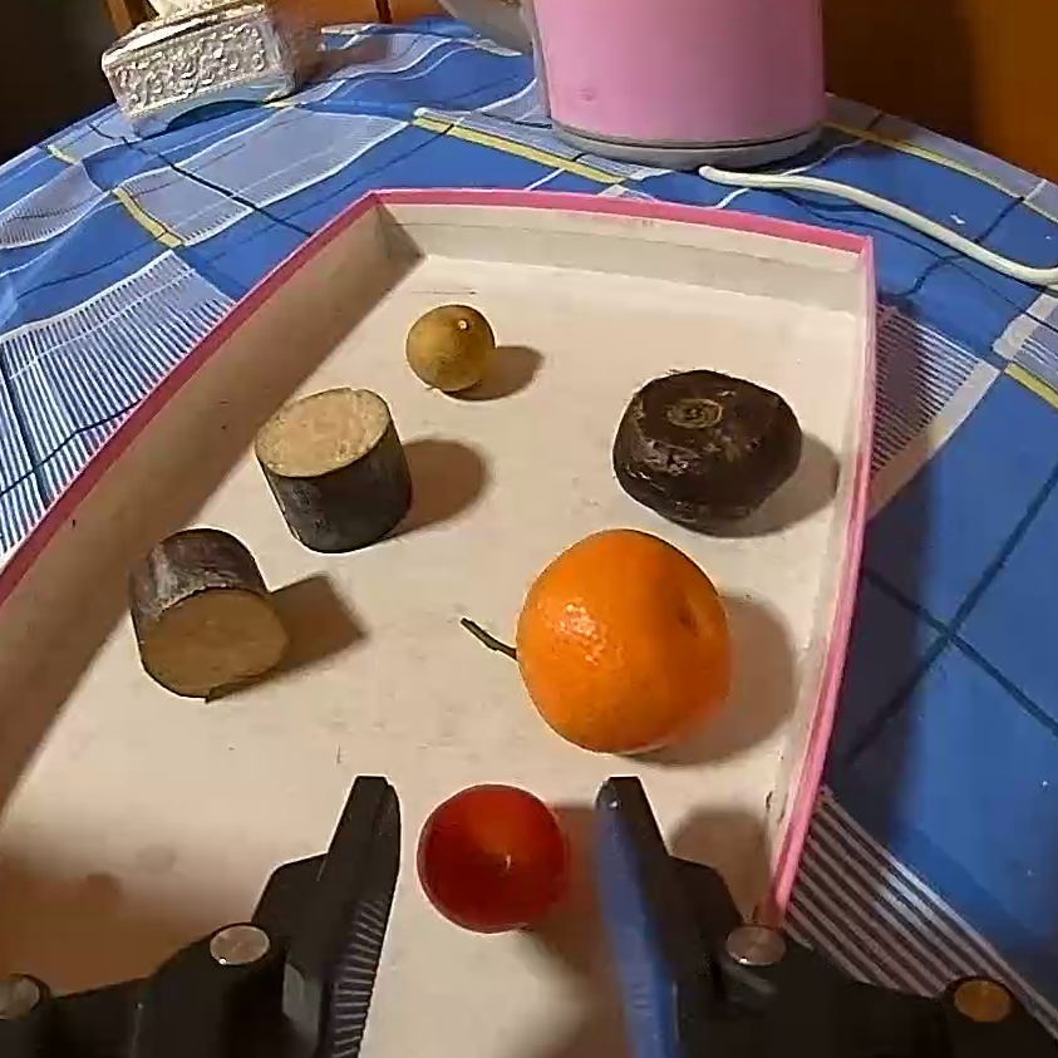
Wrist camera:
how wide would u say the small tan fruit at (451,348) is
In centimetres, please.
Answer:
2.7 cm
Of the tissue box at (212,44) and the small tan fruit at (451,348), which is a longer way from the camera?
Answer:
The tissue box
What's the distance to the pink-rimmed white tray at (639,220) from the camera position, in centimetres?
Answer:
23.7 cm
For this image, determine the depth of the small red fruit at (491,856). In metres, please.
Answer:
0.119 m
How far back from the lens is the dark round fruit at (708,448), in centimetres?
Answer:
16.7 cm
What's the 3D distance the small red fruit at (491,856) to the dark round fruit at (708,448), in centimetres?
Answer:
10.1 cm
